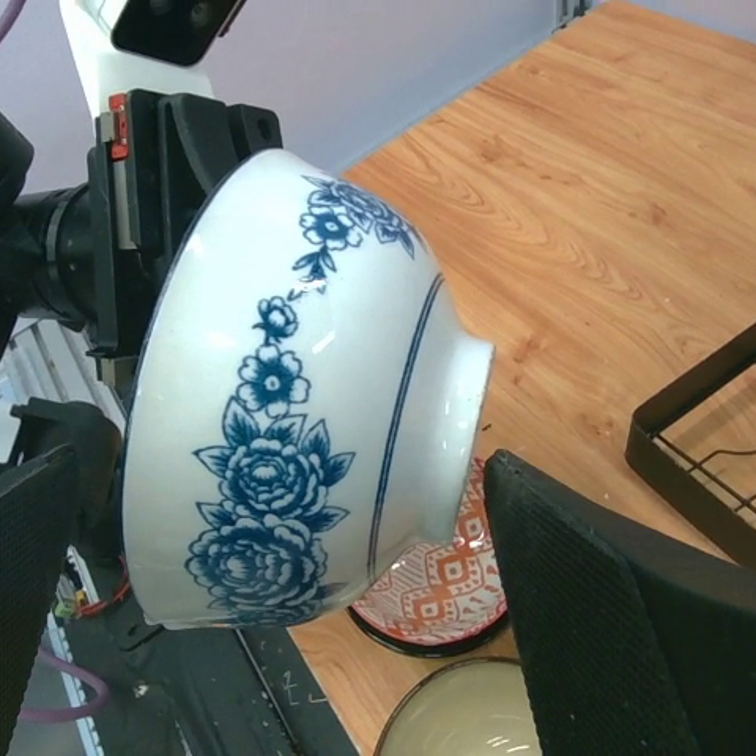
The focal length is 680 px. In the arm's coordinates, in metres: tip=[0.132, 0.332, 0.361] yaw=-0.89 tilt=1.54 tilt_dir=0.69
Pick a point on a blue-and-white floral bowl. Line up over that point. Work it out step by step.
Blue-and-white floral bowl: at (315, 366)
Where the gripper would land: (445, 721)
Gap right in the image ≈ 0.018 m, after correcting for the viewing angle (in raw pixels, the point is left of the landing spot)
Gap up in the image ≈ -0.002 m
Image right, in the arm's axes = (cos(yaw), sin(yaw)) = (cos(-0.89), sin(-0.89)) = (0.629, -0.777)
Image up, in the arm's axes = (-sin(yaw), cos(yaw)) = (0.777, 0.629)
Move = gap right × image right + gap up × image up = 0.018 × (0.629, -0.777) + (-0.002) × (0.777, 0.629) = (0.010, -0.015) m
Target = tip + move = (0.132, 0.332) + (0.010, -0.015) = (0.142, 0.317) m
Distance to move = √(0.010² + (-0.015)²) = 0.018 m
Already lined up (within 0.02 m)? 0.018 < 0.02, so yes
